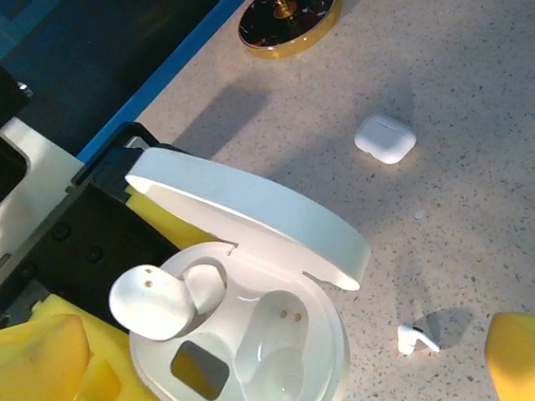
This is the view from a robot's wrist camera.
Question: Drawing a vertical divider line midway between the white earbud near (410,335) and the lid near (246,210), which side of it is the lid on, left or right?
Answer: left

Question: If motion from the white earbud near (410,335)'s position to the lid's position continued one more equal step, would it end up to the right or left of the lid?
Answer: left

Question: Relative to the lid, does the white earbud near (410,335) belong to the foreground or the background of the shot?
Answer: the background

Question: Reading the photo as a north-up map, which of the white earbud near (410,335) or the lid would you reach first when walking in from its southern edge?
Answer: the white earbud

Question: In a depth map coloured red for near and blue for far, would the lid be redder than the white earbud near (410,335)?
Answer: yes

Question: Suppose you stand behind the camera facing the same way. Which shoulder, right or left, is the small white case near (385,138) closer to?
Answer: right

